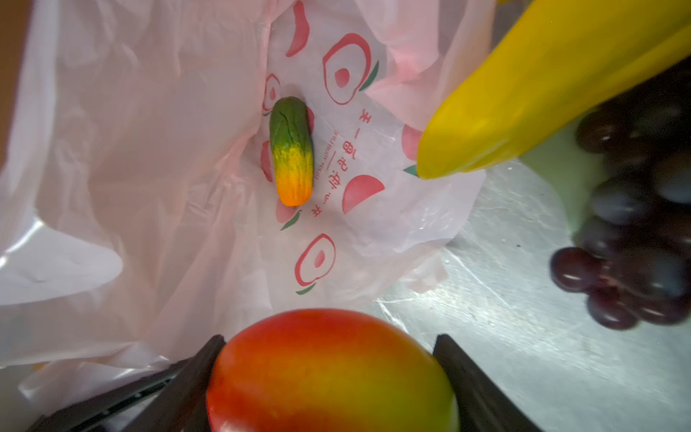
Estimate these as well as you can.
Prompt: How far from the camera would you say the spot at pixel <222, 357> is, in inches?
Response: I'd estimate 2.9 inches.

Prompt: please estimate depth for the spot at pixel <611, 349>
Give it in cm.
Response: Roughly 16.0 centimetres.

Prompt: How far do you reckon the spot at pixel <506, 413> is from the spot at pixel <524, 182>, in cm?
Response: approx 16.3 centimetres

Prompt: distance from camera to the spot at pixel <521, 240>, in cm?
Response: Around 18.2 centimetres.

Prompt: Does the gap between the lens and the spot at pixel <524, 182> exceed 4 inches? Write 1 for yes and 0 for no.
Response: 1

